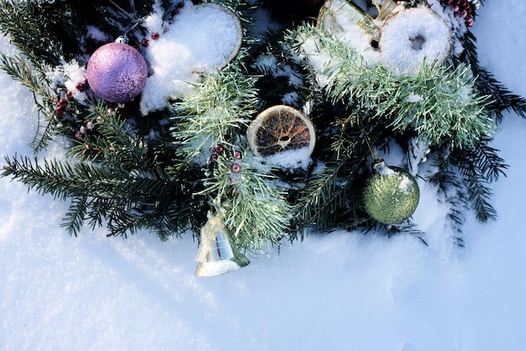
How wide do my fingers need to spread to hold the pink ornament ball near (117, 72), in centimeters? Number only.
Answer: 5.5
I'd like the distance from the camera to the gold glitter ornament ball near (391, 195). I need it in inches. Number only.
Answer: 27.3
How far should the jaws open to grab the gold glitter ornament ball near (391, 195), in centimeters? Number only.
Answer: 5.3
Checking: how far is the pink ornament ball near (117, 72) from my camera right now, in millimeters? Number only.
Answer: 663
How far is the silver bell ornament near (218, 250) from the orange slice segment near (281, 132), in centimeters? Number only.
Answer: 12.4
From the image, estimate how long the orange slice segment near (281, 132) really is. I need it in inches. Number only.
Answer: 2.4
